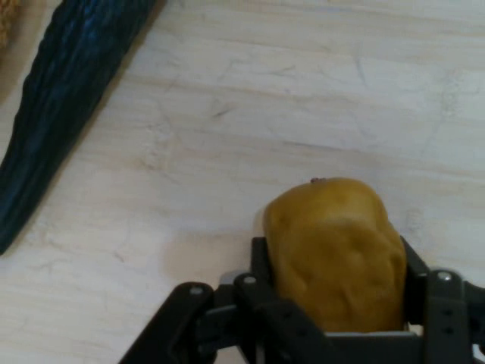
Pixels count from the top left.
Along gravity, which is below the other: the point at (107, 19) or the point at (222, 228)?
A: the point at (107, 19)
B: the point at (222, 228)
B
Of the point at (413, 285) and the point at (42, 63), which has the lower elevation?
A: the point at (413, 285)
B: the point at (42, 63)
B
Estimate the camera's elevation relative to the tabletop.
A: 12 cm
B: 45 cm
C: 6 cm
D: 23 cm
D
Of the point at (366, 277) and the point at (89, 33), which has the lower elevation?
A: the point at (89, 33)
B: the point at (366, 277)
A
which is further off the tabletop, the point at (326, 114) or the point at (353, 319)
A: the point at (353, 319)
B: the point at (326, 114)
A
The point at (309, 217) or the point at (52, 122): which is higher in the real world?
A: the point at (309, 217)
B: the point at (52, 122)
A
